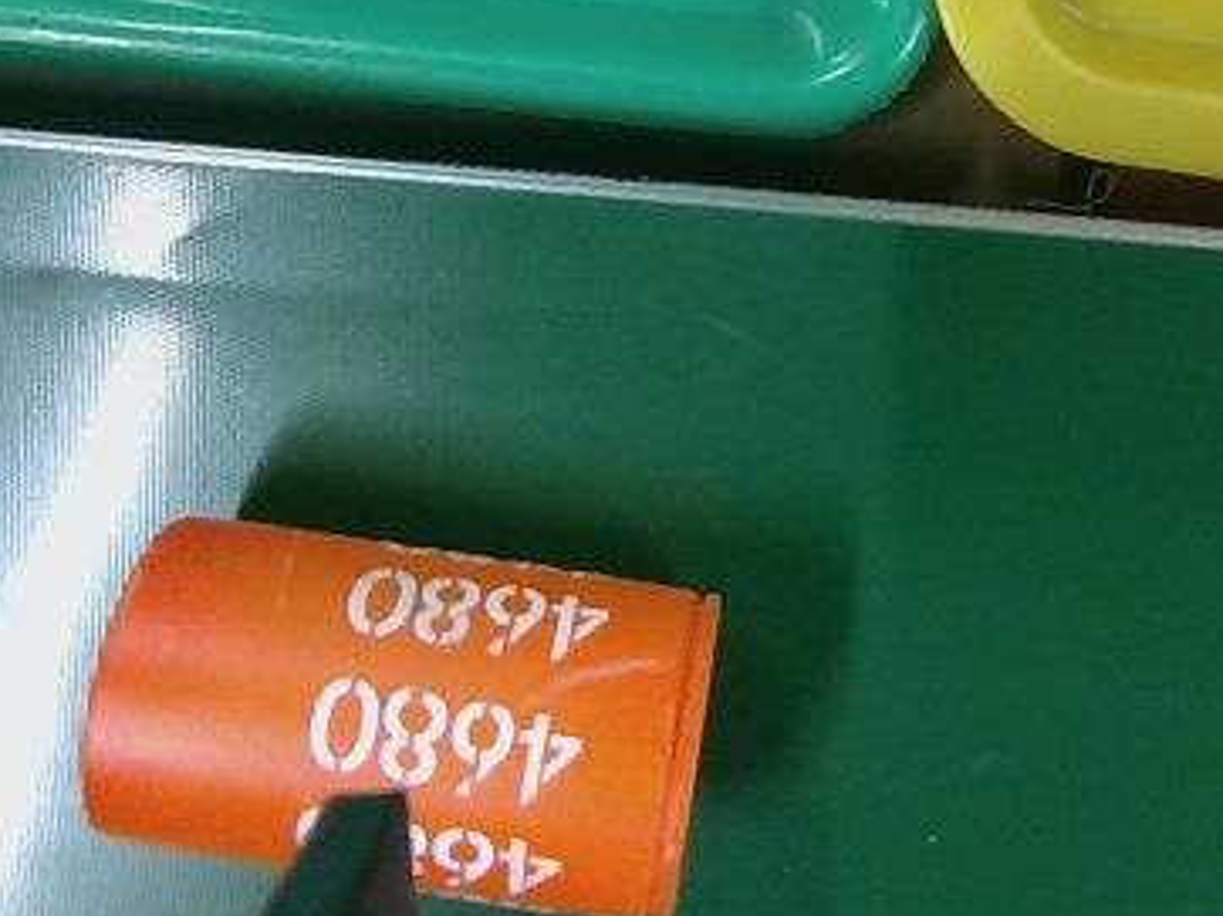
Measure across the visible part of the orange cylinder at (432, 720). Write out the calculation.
Physical size ≈ 8.2 cm
Edges: (101, 668), (698, 762)
Size in pixels = sqrt((698 - 101)^2 + (762 - 668)^2) = 604 px
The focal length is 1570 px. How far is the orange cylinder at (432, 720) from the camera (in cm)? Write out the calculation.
Depth = focal length * physical size / size in pixels = 1570 * 8.2 / 604 = 21.3 cm
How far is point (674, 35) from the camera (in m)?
0.288
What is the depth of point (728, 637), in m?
0.241
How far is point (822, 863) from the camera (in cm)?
24.5
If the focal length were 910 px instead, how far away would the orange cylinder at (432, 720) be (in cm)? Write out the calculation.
Depth = focal length * physical size / size in pixels = 910 * 8.2 / 604 = 12.4 cm
